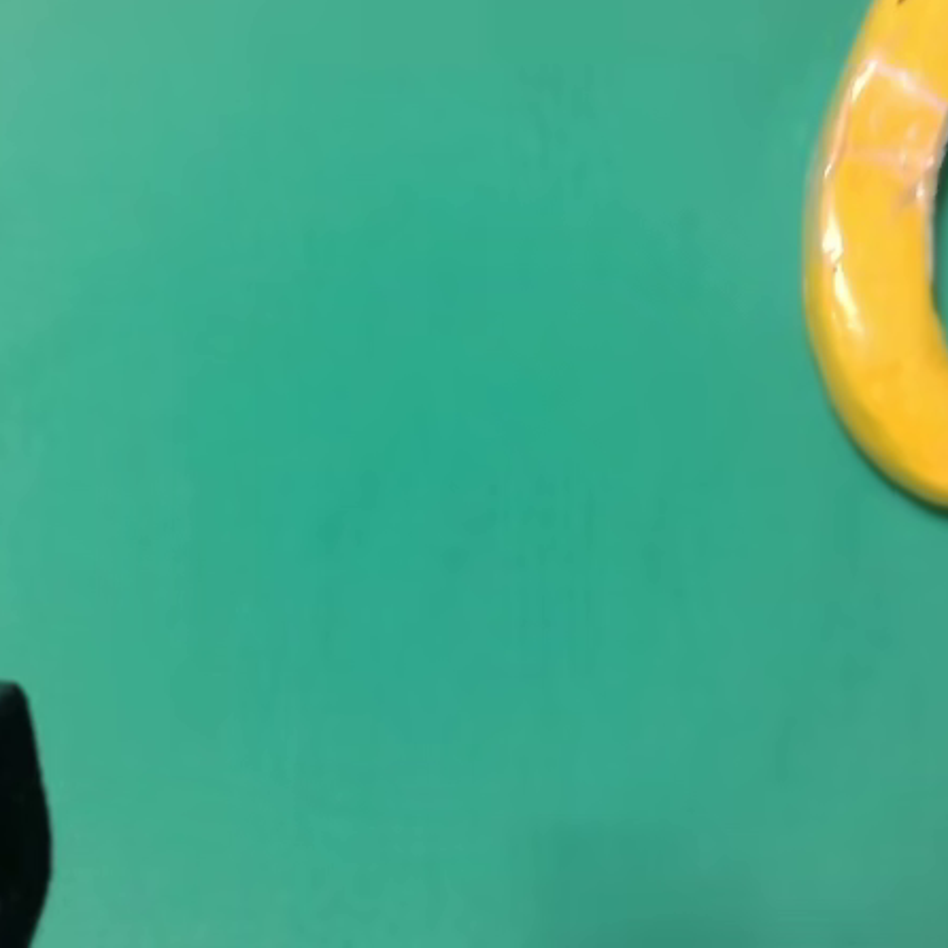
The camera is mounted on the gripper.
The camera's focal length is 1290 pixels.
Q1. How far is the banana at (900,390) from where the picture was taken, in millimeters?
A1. 332 mm

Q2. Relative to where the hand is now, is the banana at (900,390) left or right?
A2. right

